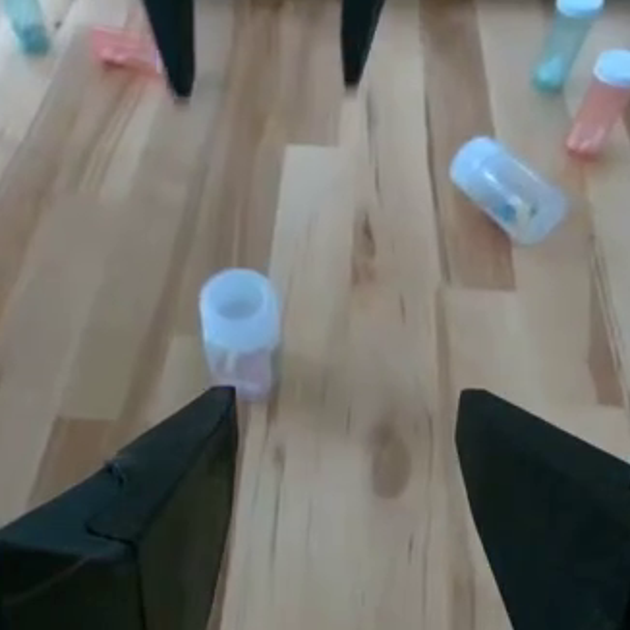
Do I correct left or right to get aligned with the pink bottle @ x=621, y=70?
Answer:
Right for the pink bottle @ x=621, y=70.
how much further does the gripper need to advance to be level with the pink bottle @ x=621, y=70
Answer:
The pink bottle @ x=621, y=70: 27.0 centimetres.
